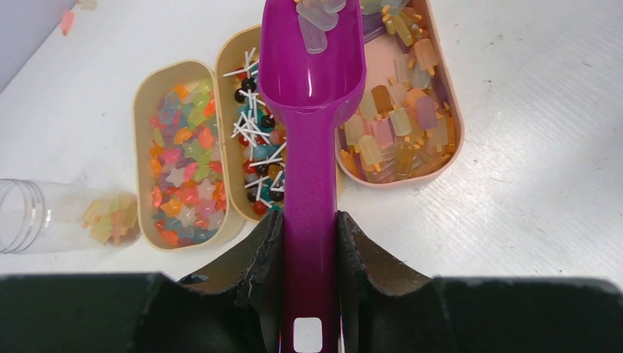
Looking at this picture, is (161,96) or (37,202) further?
(161,96)

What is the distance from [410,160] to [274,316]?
0.648 feet

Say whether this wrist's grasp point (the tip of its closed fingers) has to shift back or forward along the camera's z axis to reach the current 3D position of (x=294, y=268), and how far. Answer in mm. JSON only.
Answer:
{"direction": "back", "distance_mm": 30}

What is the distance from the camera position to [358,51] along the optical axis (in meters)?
0.174

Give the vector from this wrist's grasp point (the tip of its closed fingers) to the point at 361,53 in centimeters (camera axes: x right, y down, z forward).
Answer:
(2.6, -8.5, 1.9)

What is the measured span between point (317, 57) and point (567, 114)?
217 millimetres

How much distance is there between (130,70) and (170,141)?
144 mm

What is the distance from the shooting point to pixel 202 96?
34.3cm

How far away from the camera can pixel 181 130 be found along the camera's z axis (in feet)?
1.106

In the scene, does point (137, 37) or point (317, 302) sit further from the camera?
point (137, 37)

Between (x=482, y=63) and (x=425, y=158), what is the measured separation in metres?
0.107

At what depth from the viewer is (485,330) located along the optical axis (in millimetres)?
30

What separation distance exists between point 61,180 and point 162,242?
0.713ft

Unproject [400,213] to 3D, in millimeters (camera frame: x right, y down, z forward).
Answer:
(76, 30, 285)

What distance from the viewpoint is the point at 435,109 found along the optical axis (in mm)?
262

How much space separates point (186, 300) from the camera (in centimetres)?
4.0

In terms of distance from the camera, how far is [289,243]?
0.125 m

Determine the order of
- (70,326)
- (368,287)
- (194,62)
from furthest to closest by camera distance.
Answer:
1. (194,62)
2. (368,287)
3. (70,326)

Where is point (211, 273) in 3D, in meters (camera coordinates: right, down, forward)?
(-0.025, 0.023, 0.076)

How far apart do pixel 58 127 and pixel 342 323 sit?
0.492m

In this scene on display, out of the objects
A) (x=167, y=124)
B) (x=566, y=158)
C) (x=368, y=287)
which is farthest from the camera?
(x=167, y=124)

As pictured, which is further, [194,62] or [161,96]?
[161,96]

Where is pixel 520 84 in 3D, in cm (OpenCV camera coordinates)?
(17.7, -8.2, 27.2)

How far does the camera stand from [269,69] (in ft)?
0.581

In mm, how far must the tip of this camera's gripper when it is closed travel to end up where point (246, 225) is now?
189

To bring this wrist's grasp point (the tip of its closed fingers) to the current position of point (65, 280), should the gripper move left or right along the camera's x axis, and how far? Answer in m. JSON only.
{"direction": "left", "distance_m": 0.025}

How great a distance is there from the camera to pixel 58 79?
44.2 centimetres
